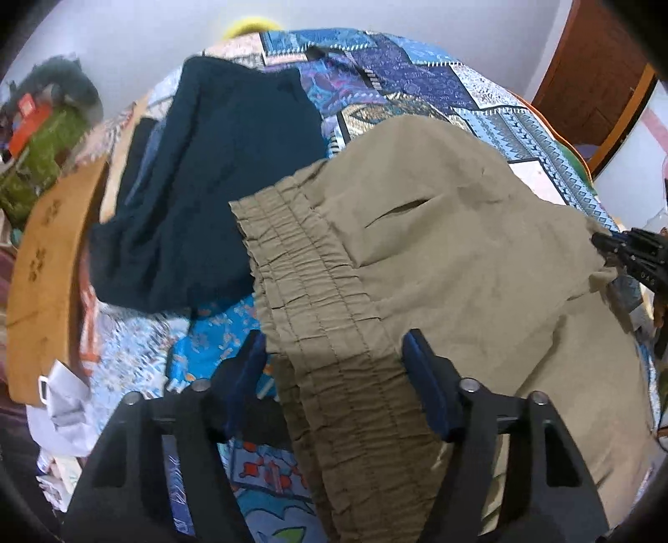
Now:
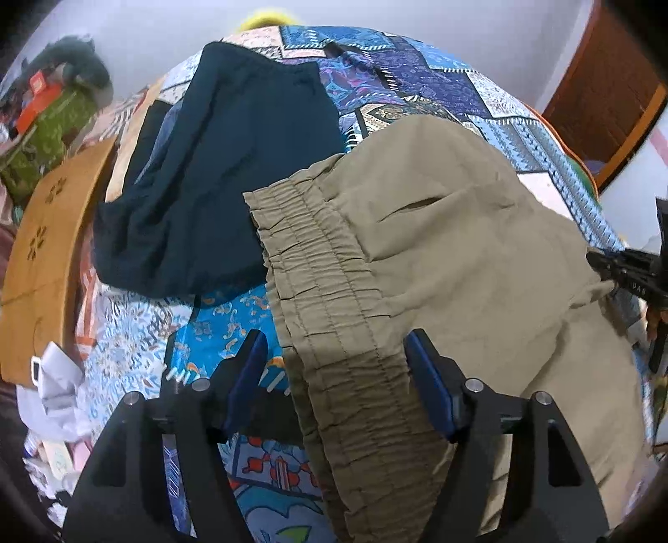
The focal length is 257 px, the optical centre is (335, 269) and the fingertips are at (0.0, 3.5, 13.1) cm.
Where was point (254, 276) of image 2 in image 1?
[246, 286]
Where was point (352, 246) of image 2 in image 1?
[340, 253]
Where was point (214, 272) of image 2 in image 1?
[207, 283]
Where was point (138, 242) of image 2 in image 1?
[131, 261]
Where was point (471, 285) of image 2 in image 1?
[462, 284]
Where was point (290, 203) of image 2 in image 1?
[277, 212]
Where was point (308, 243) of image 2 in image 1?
[296, 251]
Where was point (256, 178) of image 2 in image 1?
[241, 187]
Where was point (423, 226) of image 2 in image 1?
[410, 229]
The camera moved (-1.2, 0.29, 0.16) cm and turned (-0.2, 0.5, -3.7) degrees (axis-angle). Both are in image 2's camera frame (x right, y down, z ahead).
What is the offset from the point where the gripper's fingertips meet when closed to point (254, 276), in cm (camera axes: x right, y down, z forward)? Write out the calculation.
In image 1: (246, 286)
Lens distortion: too large to triangulate
Estimated depth ≈ 20.8 cm
Right of the camera ≈ -6.8 cm
Down from the camera ≈ 0.6 cm
Offset = (right, down, depth) - fingertips = (-6.8, 0.6, 20.8) - (0.0, 3.5, 13.1) = (-6.8, -2.9, 7.7) cm
Between the fingers? no
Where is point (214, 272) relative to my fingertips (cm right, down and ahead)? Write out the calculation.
In image 1: (207, 283)
Lens distortion: too large to triangulate
Estimated depth ≈ 19.8 cm
Right of the camera ≈ -10.1 cm
Down from the camera ≈ 0.3 cm
Offset = (right, down, depth) - fingertips = (-10.1, 0.3, 19.8) - (0.0, 3.5, 13.1) = (-10.1, -3.2, 6.7) cm
Between the fingers? no
